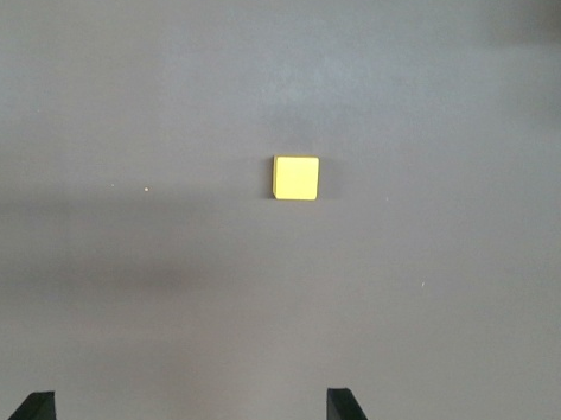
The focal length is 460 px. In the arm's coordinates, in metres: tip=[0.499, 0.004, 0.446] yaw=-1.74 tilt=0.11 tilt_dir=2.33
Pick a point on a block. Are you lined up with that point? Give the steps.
Block: at (297, 178)
Where the gripper would land: (232, 206)
Error right in the picture ≈ 0.078 m
Error up in the picture ≈ 0.041 m
Picture right, in the arm's axes = (cos(yaw), sin(yaw)) = (cos(-1.74), sin(-1.74)) = (-0.168, -0.986)
Picture up, in the arm's axes = (-sin(yaw), cos(yaw)) = (0.986, -0.168)
Move = error right × picture right + error up × picture up = 0.078 × (-0.168, -0.986) + 0.041 × (0.986, -0.168) = (0.027, -0.084) m
Goal = tip + move = (0.499, 0.004) + (0.027, -0.084) = (0.526, -0.080) m
Distance to move = √(0.027² + (-0.084)²) = 0.088 m
Lined up (within 0.02 m)? 0.088 ≥ 0.02, so no
